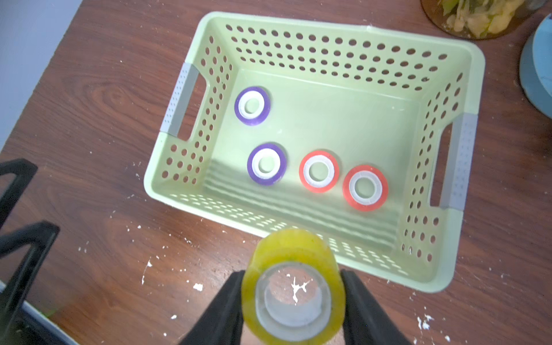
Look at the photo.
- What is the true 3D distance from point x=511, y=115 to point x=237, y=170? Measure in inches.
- 14.5 in.
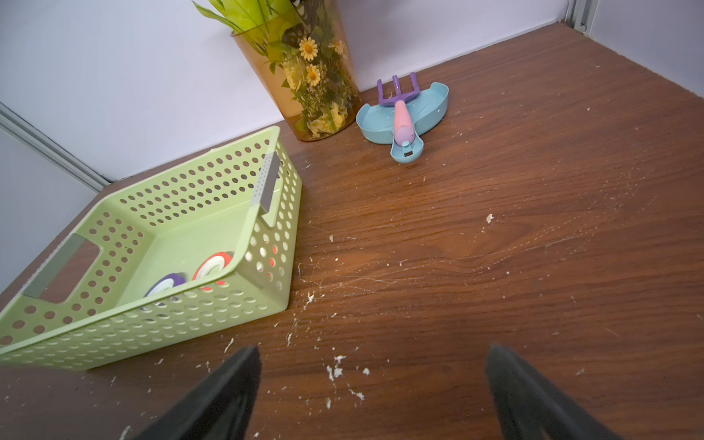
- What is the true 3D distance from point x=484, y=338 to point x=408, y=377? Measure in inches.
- 2.4 in.
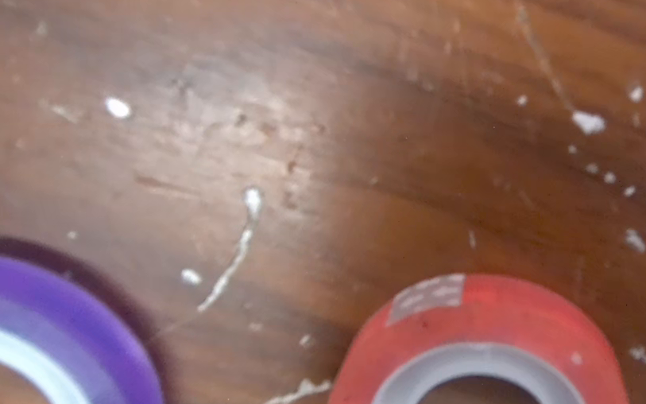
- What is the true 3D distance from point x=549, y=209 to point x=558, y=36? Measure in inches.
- 1.1 in.
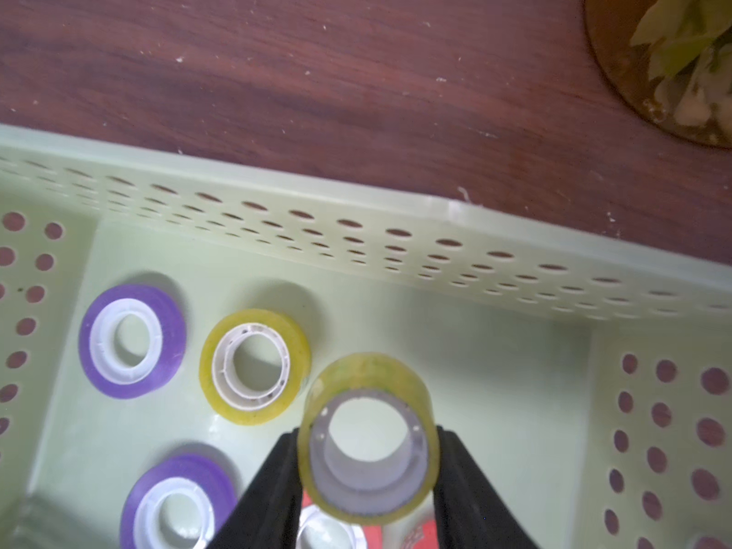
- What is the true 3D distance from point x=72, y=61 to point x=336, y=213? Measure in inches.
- 9.4 in.
